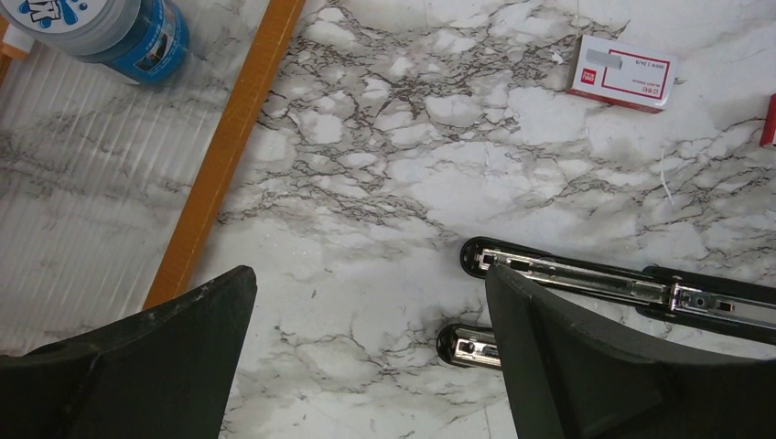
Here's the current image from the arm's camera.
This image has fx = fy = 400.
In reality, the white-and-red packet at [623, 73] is 4.1 centimetres wide.
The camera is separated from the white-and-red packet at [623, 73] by 27.1 centimetres.
